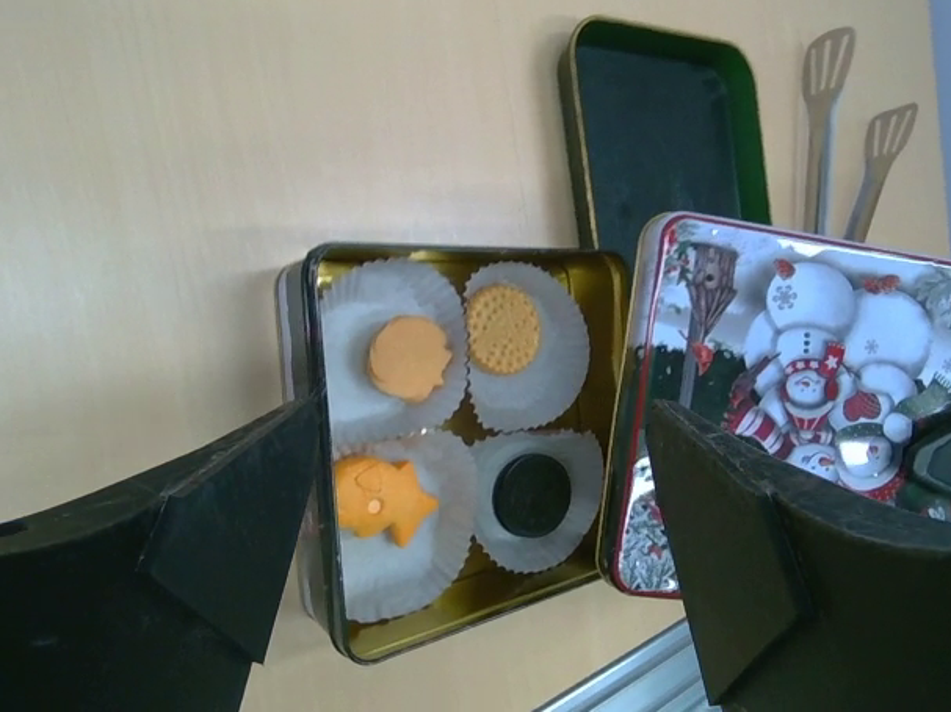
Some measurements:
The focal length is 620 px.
The tray located at <486, 590> lies roughly 19.0 cm from the fingertips.
The horizontal offset in the image from the tool tip to the tan cookie located at <503, 320> is 0.5 cm to the right.
Along the gripper's pointing direction, the paper cup located at <524, 399> lies ahead of the fingertips by 10.6 cm.
Relative to my fingers, the paper cup located at <524, 399> is on my right.
